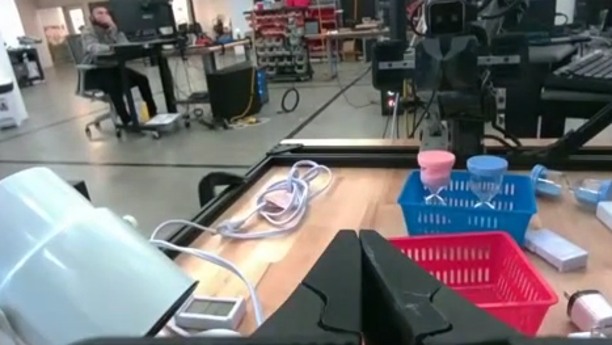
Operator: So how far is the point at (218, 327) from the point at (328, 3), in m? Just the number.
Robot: 5.061
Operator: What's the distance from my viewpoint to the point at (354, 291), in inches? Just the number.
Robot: 2.8
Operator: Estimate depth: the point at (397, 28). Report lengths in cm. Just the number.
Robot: 116.5
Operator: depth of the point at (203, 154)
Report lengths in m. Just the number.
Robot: 3.669
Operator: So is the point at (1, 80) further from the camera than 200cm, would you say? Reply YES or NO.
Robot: YES.
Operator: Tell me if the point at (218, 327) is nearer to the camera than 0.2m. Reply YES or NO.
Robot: NO.
